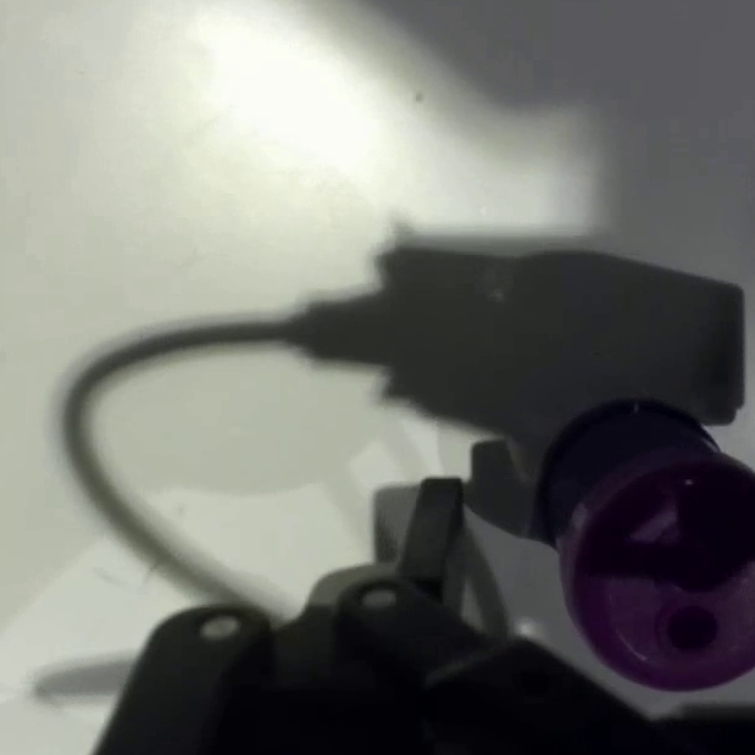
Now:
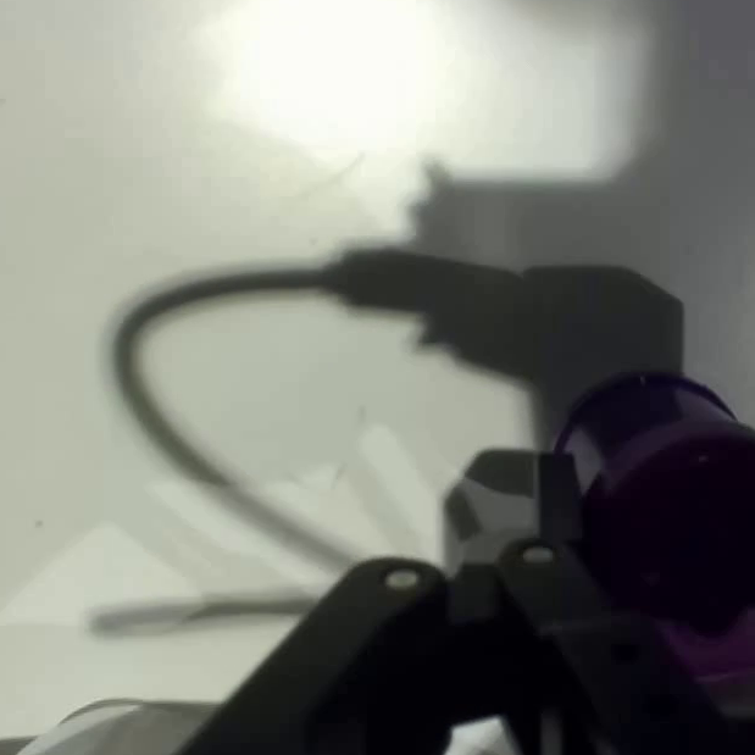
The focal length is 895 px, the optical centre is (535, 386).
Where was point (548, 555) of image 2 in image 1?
on the gripper
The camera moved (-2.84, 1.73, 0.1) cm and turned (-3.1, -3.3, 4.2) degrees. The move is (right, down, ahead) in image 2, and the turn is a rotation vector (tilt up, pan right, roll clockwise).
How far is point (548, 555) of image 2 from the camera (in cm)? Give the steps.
Match in image 1: it moves with the camera, so can't triangulate
Depth by eye ≈ 12.4 cm
